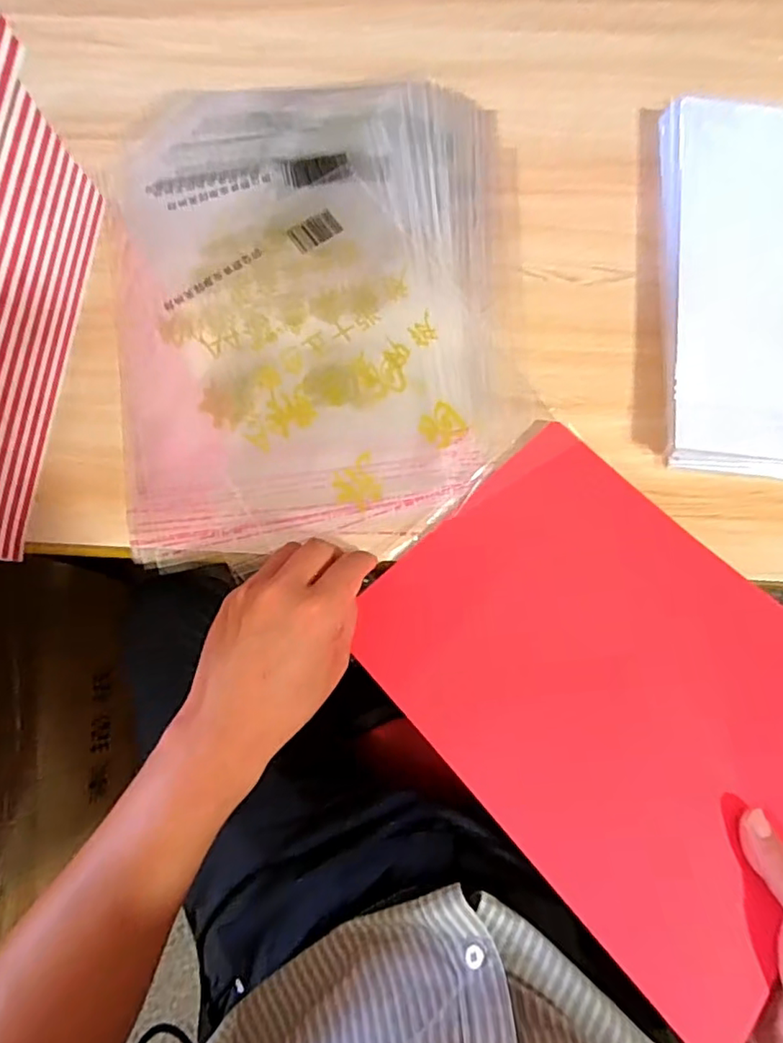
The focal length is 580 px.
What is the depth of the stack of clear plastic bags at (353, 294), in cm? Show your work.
Edges: (380, 85), (380, 558)
Physical size ≈ 36.1 cm
Size in the image = 558 - 85 = 473 px
Depth = focal length · physical size / size in the image = 580 · 36.1 / 473 = 44.3 cm
